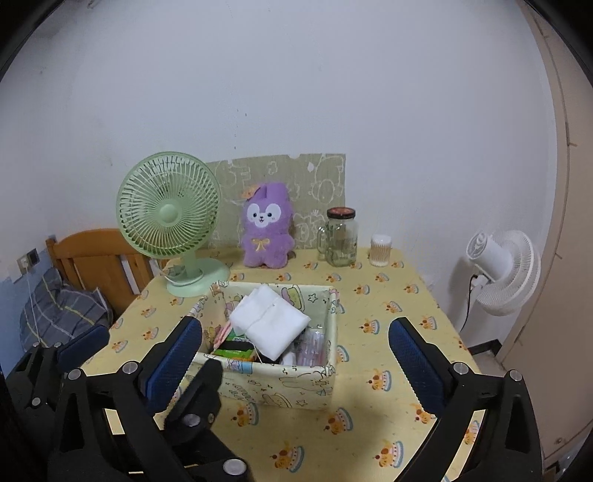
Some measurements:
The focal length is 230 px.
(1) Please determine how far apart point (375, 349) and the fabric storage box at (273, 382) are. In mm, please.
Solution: Around 190 mm
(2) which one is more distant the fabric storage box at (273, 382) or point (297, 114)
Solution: Point (297, 114)
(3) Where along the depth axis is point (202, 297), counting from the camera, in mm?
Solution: Around 321 mm
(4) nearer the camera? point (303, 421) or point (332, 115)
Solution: Point (303, 421)
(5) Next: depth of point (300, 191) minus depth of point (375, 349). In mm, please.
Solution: Around 299 mm
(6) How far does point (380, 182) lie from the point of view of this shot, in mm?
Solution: Around 606 mm
